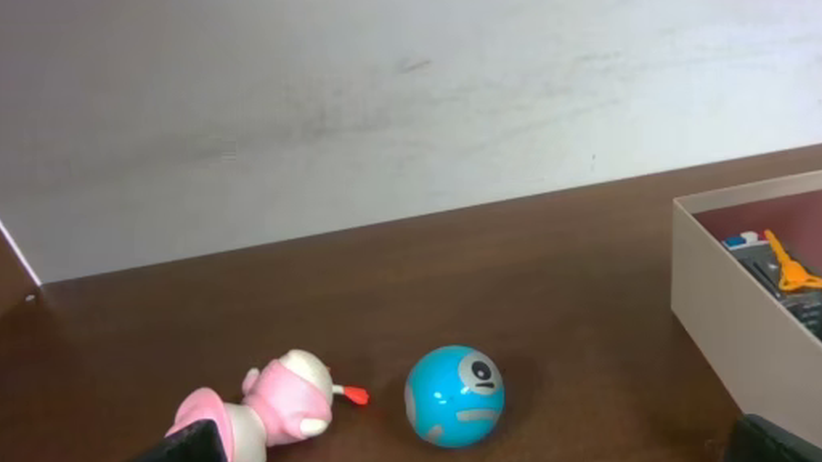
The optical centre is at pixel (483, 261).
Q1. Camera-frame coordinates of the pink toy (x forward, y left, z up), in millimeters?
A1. (321, 124, -95)

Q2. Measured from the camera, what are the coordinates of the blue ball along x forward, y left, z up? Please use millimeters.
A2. (289, 16, -69)

